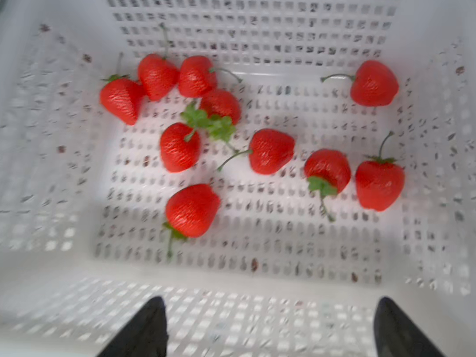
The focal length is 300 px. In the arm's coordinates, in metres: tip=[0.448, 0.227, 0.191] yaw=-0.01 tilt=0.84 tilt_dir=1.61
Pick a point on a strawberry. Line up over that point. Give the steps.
Strawberry: pixel (373, 87)
Where the gripper would land: (283, 287)
Gap right in the picture ≈ 0.082 m
Gap up in the picture ≈ 0.158 m
Picture right, in the arm's axes = (cos(yaw), sin(yaw)) = (cos(-0.01), sin(-0.01)) = (1.000, -0.010)
Picture up, in the arm's axes = (-sin(yaw), cos(yaw)) = (0.010, 1.000)
Move = gap right · picture right + gap up · picture up = 0.082 · (1.000, -0.010) + 0.158 · (0.010, 1.000) = (0.084, 0.157) m
Goal = tip + move = (0.448, 0.227) + (0.084, 0.157) = (0.532, 0.384) m
Length of the move = √(0.084² + 0.157²) = 0.178 m
Already lined up (within 0.02 m)? 0.178 ≥ 0.02, so no
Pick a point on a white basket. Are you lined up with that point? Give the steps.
White basket: pixel (39, 263)
Where the gripper would land: (283, 287)
Gap right in the picture ≈ -0.194 m
Gap up in the picture ≈ 0.015 m
Picture right, in the arm's axes = (cos(yaw), sin(yaw)) = (cos(-0.01), sin(-0.01)) = (1.000, -0.010)
Picture up, in the arm's axes = (-sin(yaw), cos(yaw)) = (0.010, 1.000)
Move = gap right · picture right + gap up · picture up = -0.194 · (1.000, -0.010) + 0.015 · (0.010, 1.000) = (-0.194, 0.017) m
Goal = tip + move = (0.448, 0.227) + (-0.194, 0.017) = (0.254, 0.244) m
Length of the move = √((-0.194)² + 0.017²) = 0.195 m
Lined up (within 0.02 m)? 0.195 ≥ 0.02, so no
